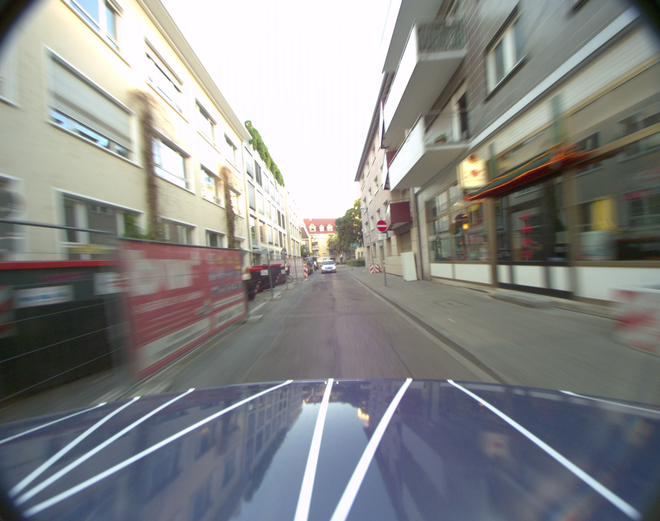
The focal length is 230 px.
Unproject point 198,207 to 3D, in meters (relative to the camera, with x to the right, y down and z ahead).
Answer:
(-7.48, -3.11, 13.09)

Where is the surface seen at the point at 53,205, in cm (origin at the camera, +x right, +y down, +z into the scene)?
(-738, -153, 616)

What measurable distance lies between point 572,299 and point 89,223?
1498cm

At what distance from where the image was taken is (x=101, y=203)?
7530mm

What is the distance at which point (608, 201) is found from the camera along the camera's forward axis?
13.3 ft

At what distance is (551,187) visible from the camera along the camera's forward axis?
19.1 feet

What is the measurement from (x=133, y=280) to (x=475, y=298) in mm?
8074

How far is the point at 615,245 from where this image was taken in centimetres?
396

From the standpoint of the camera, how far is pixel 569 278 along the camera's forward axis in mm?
4435

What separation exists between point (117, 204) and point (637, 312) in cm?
1255

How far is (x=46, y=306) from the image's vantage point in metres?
2.85

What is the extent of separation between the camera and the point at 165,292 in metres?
3.45

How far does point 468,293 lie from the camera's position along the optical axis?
7802 mm

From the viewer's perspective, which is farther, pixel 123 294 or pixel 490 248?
pixel 490 248

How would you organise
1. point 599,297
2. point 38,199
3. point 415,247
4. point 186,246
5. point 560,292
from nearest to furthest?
point 599,297 → point 560,292 → point 38,199 → point 415,247 → point 186,246

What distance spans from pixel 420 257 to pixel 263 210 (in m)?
20.4

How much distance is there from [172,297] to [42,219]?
18.7 ft

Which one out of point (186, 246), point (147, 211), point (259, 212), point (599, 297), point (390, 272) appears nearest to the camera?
point (599, 297)

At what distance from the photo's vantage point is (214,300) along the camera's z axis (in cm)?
469

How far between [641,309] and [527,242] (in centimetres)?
354

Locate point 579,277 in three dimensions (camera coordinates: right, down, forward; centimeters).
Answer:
(452, 27, 423)

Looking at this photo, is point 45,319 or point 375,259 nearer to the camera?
point 45,319

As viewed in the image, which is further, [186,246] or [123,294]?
[186,246]
